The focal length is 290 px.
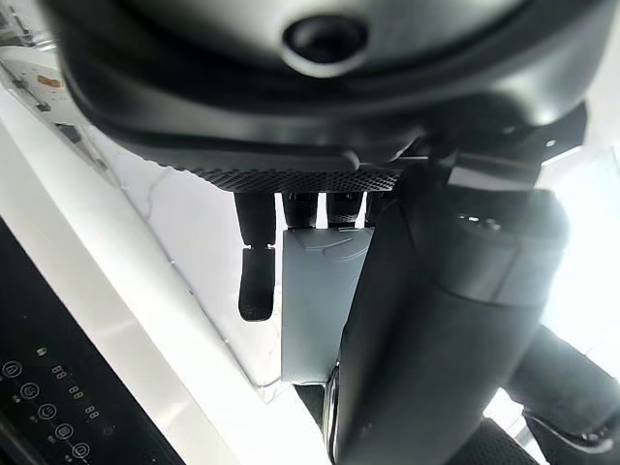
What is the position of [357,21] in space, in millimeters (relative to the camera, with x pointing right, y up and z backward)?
(5, 31, -41)

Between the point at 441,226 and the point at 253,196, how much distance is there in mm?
100

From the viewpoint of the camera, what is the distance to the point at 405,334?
0.214ft

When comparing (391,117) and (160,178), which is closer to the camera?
(391,117)

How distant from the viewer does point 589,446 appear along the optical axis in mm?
88

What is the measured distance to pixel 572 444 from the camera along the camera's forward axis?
0.093m

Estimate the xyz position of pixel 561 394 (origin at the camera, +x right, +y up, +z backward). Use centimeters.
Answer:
(8.7, -5.5, -10.6)

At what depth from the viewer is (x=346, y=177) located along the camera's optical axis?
0.306 ft

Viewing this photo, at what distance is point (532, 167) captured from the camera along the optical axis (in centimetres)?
5.2

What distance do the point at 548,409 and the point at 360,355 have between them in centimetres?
8.3

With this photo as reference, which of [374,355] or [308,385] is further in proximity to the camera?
[308,385]

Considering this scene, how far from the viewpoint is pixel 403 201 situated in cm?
6.3

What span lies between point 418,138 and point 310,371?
98 millimetres

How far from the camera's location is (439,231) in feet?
0.181

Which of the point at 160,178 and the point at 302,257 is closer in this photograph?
the point at 302,257

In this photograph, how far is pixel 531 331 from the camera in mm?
59

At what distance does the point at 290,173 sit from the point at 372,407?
7.1 cm

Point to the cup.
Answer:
(325,300)
